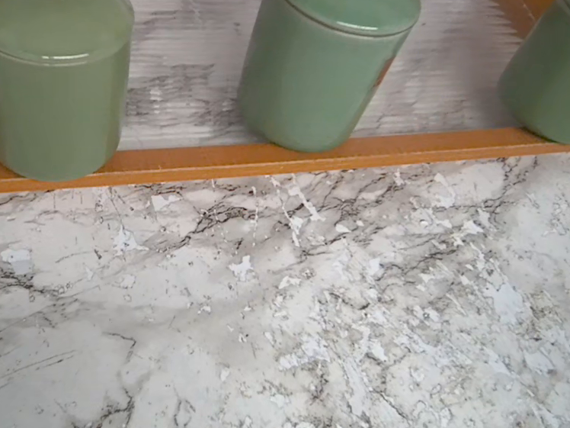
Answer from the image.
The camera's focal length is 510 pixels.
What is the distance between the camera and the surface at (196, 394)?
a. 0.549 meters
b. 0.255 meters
b.
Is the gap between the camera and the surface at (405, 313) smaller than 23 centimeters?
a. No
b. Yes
a.
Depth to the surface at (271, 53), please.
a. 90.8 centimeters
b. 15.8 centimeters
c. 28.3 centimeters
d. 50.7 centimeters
c.
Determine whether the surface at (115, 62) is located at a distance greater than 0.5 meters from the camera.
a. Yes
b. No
b.
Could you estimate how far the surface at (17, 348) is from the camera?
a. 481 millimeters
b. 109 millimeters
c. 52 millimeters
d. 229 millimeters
d.
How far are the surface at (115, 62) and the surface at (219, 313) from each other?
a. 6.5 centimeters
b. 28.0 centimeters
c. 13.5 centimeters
c.
